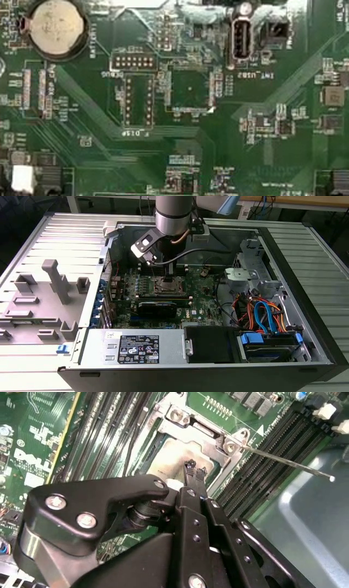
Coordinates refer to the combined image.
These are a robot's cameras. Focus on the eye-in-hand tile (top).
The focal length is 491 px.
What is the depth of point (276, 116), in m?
0.17
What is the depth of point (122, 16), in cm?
17.9
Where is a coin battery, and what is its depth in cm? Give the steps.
Pixel: (54, 26)
Endpoints: (35, 6), (79, 51)
Size in pixels = sqrt((79 - 35)**2 + (51 - 6)**2) = 63 px
Physical size ~ 2.3 cm
Depth = focal length * physical size / size in pixels = 491 * 2.3 / 63 = 17.9 cm
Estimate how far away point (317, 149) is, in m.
0.17
